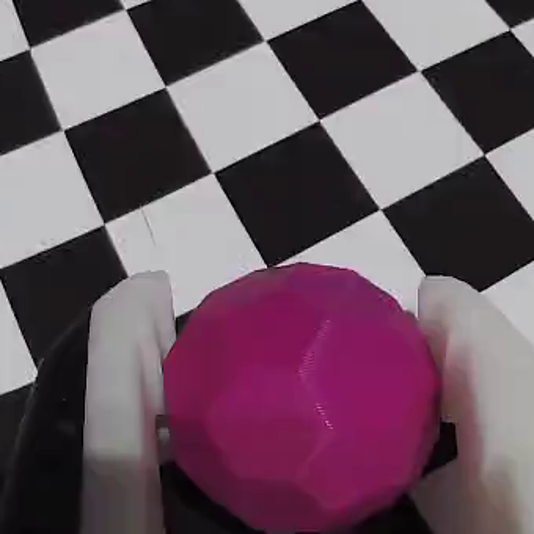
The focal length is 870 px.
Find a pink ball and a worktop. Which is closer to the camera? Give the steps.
Pink ball: pixel (303, 396), depth ≈ 9.0 cm
Worktop: pixel (294, 68), depth ≈ 15.1 cm
Depths: 9.0 < 15.1
Answer: pink ball
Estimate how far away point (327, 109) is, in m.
0.15
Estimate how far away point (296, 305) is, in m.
0.10
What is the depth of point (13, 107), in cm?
14.5
